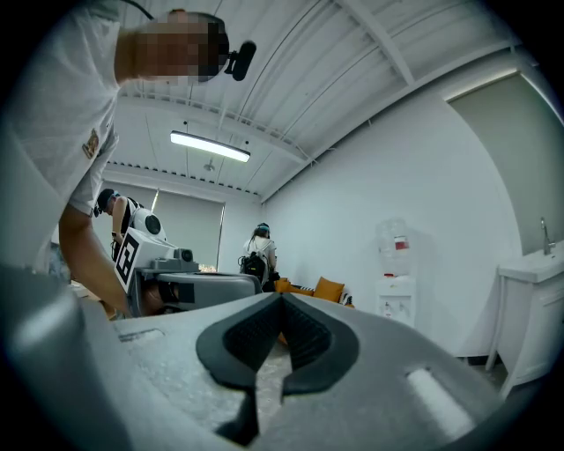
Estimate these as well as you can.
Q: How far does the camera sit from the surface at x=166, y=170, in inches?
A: 94.7 in.
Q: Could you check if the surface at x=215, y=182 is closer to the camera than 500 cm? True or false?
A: True.
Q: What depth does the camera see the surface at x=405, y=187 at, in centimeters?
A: 102.9 cm.
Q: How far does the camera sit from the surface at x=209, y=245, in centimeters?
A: 299.1 cm.
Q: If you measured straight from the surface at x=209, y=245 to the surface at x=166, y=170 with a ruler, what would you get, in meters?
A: 2.115 m.
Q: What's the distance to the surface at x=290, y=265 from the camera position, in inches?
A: 93.7 in.
